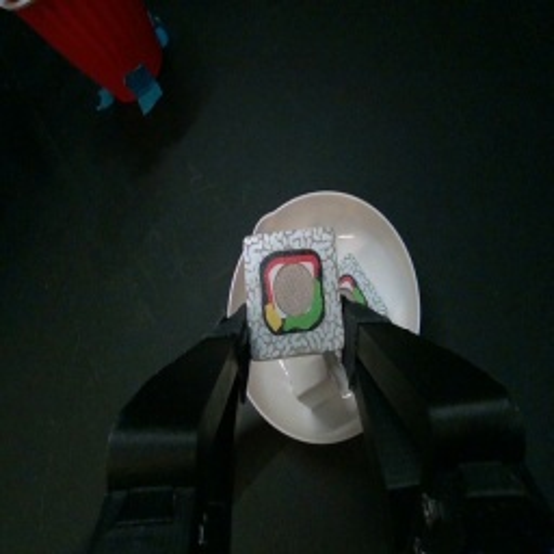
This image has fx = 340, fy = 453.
what is distance between the pan near (373, 247) and the surface at (412, 485)
In centimeters, please. Tell me briefly.
17.7 cm or so.
Is it the pan near (373, 247) or the surface at (412, 485) that's closer to the camera? Tell me briefly.
The surface at (412, 485), by the look of it.
How far away does the surface at (165, 78) sit from the point where this was shot, in centimeters? Tell me briefly.
About 37.9 cm.
In three-dimensional space, how far apart are the surface at (200, 213) and the surface at (267, 537), in centimeters? Answer in a sentence.
It comes to 21.2 cm.
How far is the surface at (267, 537) from me, looking through this camera, in centimeters? Tell me briefly.
24.9 cm, roughly.
need distance the surface at (481, 481) to the surface at (375, 139)
In centimeters, please. Answer in a sentence.
It comes to 26.0 cm.
Is the surface at (200, 213) at less than 15 cm from the camera? Write 1 for yes and 0 for no.
0
